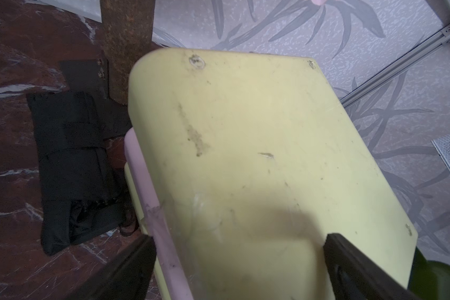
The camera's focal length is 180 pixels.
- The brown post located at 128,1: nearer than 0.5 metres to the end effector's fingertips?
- Yes
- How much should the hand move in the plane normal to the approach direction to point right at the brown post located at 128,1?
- Left 0.108 metres; up 0.125 metres
